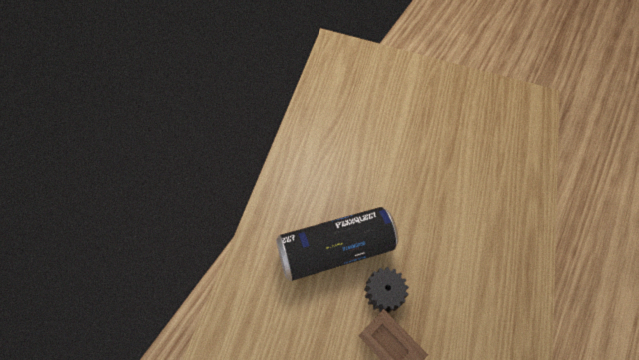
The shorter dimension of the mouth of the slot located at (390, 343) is 2 cm.
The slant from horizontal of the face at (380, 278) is 0°.
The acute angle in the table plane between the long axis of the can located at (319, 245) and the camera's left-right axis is 18°.
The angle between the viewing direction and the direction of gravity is 28°.
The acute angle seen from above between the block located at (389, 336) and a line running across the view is 46°.
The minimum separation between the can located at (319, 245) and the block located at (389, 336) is 6 cm.
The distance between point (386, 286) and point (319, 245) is 9 cm.
